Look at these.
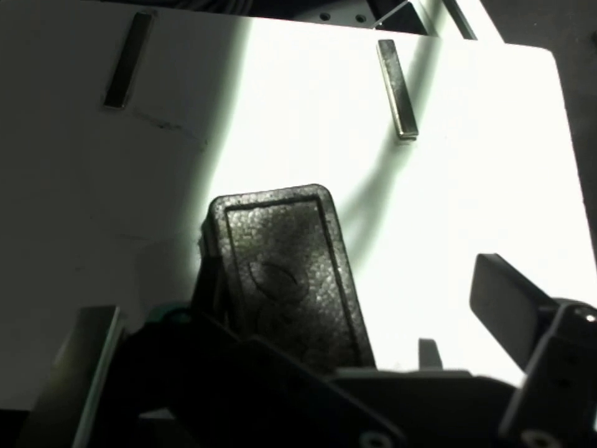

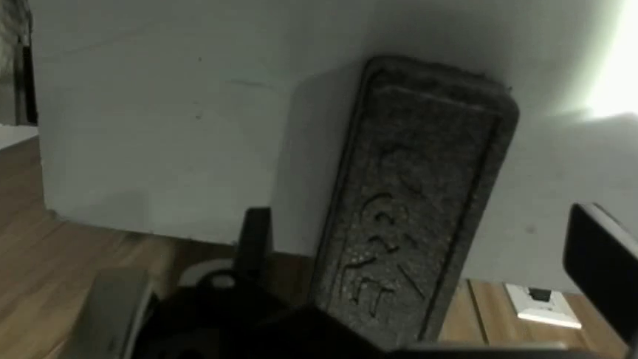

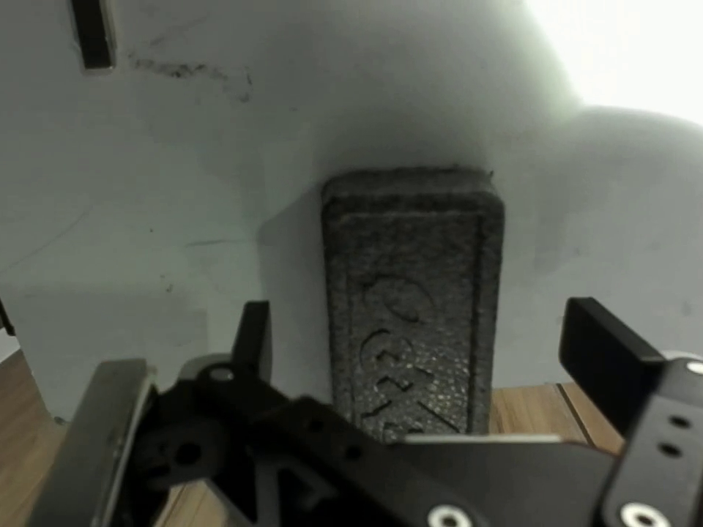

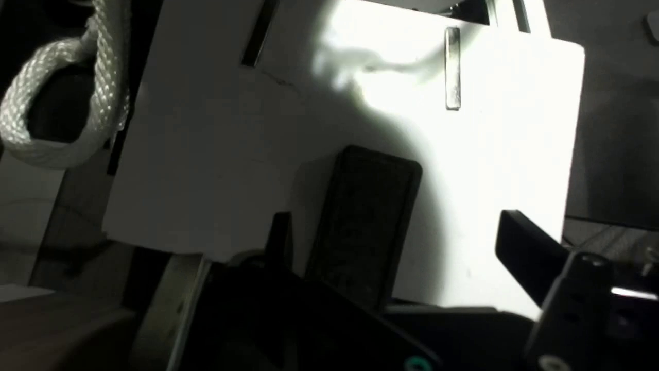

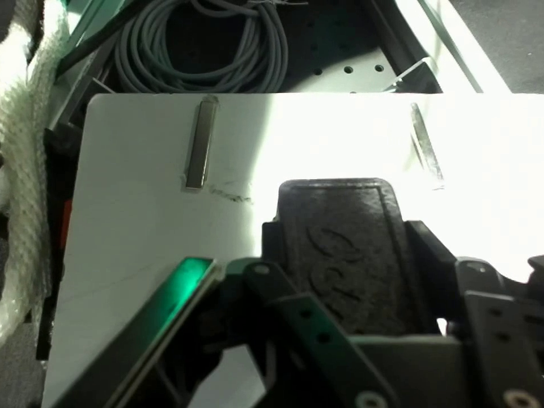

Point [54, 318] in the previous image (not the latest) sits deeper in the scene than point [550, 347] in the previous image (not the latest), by 85.6 cm.
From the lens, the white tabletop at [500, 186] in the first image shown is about 22.7 cm away.
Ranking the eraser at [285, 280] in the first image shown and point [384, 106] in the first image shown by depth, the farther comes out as point [384, 106] in the first image shown.
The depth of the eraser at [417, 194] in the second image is 19.2 cm.
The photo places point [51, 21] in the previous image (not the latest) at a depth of 32.0 cm.
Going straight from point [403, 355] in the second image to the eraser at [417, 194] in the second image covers 10.8 cm.
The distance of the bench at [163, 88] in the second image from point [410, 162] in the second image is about 10.2 cm.
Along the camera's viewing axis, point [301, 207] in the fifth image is 16.6 cm out.
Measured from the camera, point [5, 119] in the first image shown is 20.9 cm away.
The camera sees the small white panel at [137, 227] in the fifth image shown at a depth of 23.9 cm.
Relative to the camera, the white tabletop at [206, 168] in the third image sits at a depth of 17.9 cm.
